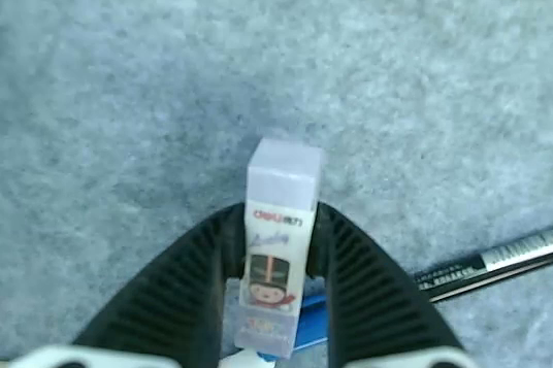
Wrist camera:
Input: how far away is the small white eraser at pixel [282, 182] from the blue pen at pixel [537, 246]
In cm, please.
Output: 8.5
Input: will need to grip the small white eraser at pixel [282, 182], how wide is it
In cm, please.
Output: 1.6
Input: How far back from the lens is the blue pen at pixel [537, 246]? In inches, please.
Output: 5.6
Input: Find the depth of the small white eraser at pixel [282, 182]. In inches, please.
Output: 4.4
